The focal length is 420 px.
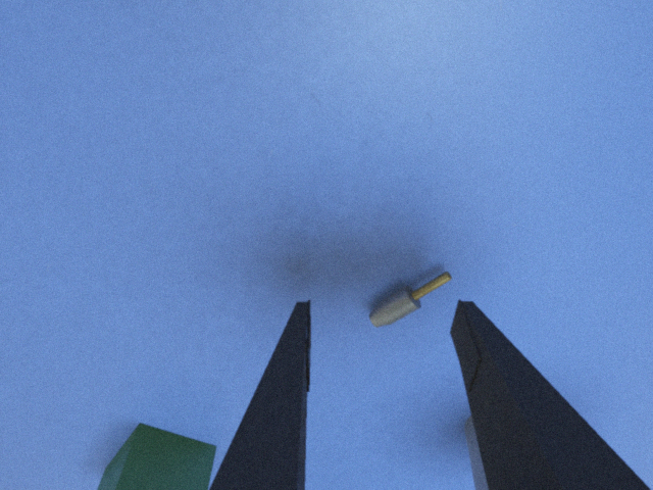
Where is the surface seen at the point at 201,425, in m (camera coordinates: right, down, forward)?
(-0.073, 0.106, 0.247)

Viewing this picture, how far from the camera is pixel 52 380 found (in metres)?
0.22

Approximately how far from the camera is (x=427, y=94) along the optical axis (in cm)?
13.2

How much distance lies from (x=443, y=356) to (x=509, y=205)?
89 millimetres

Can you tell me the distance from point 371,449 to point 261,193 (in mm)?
193

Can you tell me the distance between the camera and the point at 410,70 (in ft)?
0.42

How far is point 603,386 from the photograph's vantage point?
0.23m

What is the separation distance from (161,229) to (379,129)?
0.09 metres

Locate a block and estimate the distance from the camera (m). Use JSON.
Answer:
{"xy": [159, 462], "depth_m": 0.237}

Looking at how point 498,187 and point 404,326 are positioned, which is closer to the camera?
point 498,187

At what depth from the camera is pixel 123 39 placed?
0.401 ft

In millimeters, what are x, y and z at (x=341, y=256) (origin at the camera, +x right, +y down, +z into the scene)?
(6, 5, 171)

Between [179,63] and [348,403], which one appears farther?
[348,403]

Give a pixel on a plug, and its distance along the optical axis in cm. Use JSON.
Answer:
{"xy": [404, 302], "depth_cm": 17.4}

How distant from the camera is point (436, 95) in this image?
13.2cm

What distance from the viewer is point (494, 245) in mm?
169

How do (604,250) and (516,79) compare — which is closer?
(516,79)

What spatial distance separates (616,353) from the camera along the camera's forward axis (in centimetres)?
21.0

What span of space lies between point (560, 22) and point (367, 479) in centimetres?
28.4
